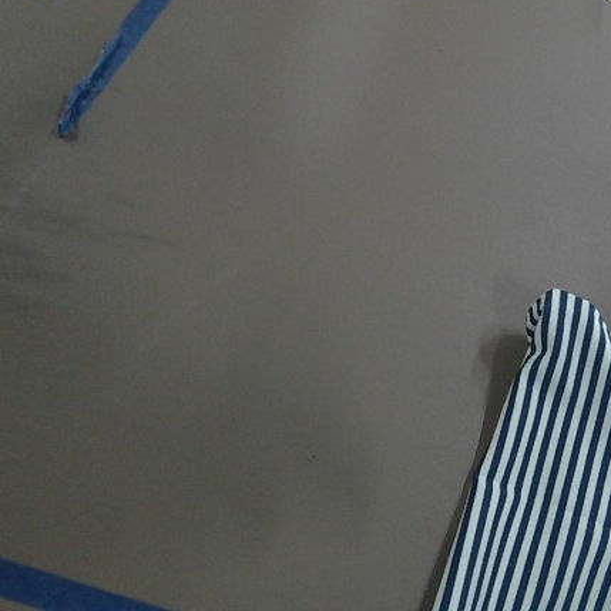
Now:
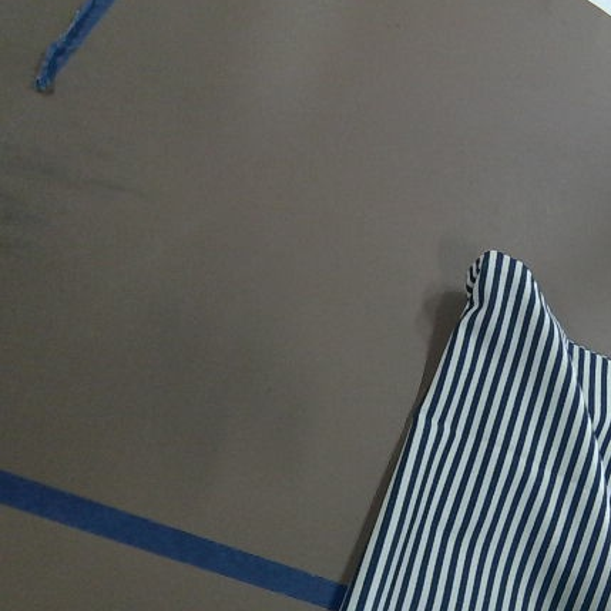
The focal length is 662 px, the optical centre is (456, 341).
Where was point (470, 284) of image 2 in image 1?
[531, 327]
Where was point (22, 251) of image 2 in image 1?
[41, 311]
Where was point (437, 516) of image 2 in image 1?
[502, 596]
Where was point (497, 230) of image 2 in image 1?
[556, 264]
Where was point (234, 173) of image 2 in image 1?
[270, 215]
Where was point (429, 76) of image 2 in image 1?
[475, 102]
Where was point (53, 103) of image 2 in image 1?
[76, 149]
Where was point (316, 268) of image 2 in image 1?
[361, 316]
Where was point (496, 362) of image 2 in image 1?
[563, 414]
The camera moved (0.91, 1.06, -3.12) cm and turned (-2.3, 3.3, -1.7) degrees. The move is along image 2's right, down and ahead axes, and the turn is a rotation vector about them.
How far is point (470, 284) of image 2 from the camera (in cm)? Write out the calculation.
Match in image 1: (531, 327)
Lens distortion: small
Without the rotation = (531, 327) rotated by (2.3, -3.3, 1.7) degrees = (493, 302)
Shift in x = 493 - 470 = 23 px
Pixels from centre = 493 - 456 = 37 px
Depth = (focal length * move right - pixels from centre * move ahead) / shift = (662 * 0.91 - 37 * (-3.12)) / 23 = (602.42 - (-115.44)) / 23 = 717.86 / 23 = 31.2 cm
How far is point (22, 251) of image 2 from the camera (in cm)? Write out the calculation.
Match in image 1: (41, 311)
Lens distortion: small
Without the rotation = (41, 311) rotated by (2.3, -3.3, 1.7) degrees = (-14, 269)
Shift in x = -14 - 22 = -36 px
Pixels from centre = -14 - 456 = -470 px
Depth = (focal length * move right - pixels from centre * move ahead) / shift = (662 * 0.91 - (-470) * (-3.12)) / (-36) = (602.42 - 1466.4) / (-36) = -863.98 / (-36) = 24.0 cm
